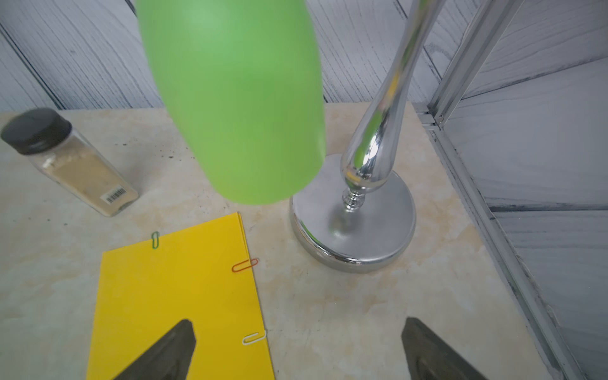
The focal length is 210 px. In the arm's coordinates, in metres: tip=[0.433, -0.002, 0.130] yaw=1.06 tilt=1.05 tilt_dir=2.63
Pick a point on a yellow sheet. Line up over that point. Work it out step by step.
Yellow sheet: at (171, 295)
Spot straight below the gripper: (300, 339)
Gap right in the picture ≈ -0.124 m
Gap up in the picture ≈ 0.033 m
Picture right, in the arm's axes = (cos(yaw), sin(yaw)) = (cos(1.06), sin(1.06)) = (0.489, 0.872)
Picture up, in the arm's axes = (-sin(yaw), cos(yaw)) = (-0.872, 0.489)
Move = gap right × picture right + gap up × picture up = -0.124 × (0.489, 0.872) + 0.033 × (-0.872, 0.489) = (-0.089, -0.092) m
New position = tip + move = (0.433, -0.002) + (-0.089, -0.092) = (0.344, -0.094) m
Length of the move = √((-0.089)² + (-0.092)²) = 0.128 m
Lined up before moving (within 0.02 m)? 0.128 ≥ 0.02, so no
